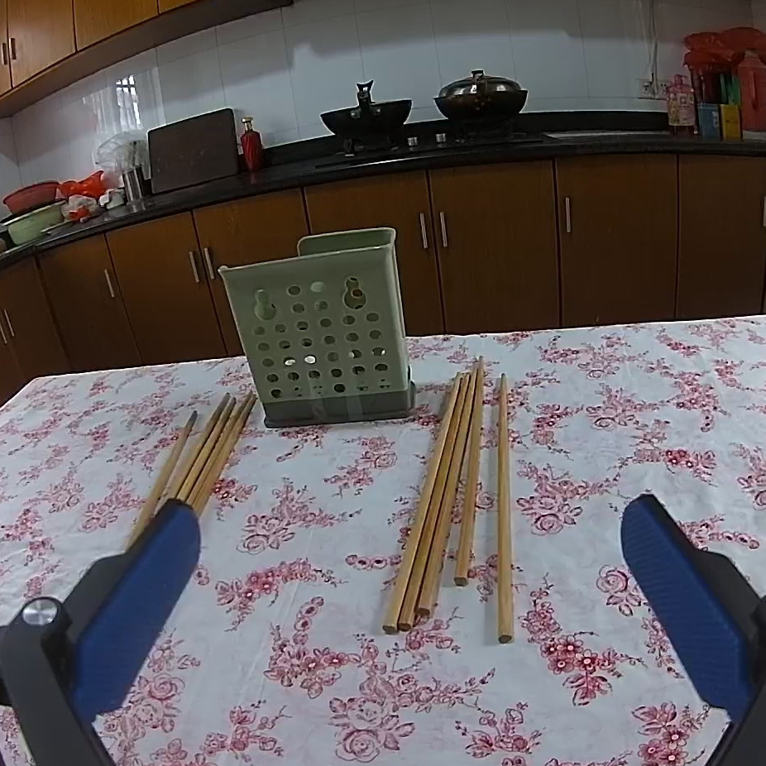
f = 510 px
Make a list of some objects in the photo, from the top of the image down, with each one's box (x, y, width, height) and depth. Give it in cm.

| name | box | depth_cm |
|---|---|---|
| cooking pot with lid | [435, 70, 93, 54] | 148.4 |
| black wok | [321, 81, 91, 60] | 150.8 |
| red bottle | [240, 117, 24, 55] | 184.7 |
| red plastic bag | [59, 170, 48, 29] | 188.8 |
| green plastic utensil holder | [219, 227, 195, 200] | 38.3 |
| wooden chopstick | [415, 366, 64, 249] | 24.6 |
| wooden chopstick | [398, 373, 73, 258] | 23.4 |
| wooden chopstick | [190, 393, 66, 122] | 37.1 |

